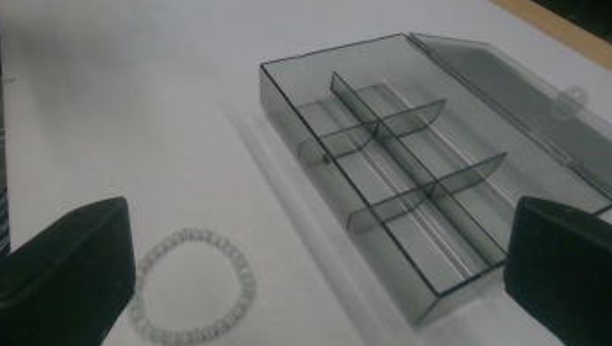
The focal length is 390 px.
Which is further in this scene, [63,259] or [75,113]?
[75,113]

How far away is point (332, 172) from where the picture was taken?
21.4 centimetres

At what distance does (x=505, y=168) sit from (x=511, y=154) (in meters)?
0.010

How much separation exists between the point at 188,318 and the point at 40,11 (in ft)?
1.153

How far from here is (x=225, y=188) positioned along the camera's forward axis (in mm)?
244

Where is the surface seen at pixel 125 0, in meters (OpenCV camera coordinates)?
(-0.186, -0.178, 0.391)

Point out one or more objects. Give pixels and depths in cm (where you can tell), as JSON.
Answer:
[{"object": "box", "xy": [396, 163], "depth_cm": 26.3}, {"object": "bracelet", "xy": [193, 286]}]

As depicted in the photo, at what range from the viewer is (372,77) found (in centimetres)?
32.5

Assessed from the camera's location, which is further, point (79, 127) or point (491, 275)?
point (79, 127)

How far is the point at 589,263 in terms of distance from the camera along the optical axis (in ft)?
0.243

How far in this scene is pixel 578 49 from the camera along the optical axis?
17.95 inches

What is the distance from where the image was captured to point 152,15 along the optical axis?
0.378 metres

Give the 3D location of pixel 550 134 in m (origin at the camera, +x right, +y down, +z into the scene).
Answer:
(0.189, -0.030, 0.316)

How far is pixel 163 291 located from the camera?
0.194 meters

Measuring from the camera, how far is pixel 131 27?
359 mm

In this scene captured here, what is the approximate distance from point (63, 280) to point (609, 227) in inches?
3.91

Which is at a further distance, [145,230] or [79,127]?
[79,127]

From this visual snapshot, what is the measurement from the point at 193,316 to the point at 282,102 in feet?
0.448
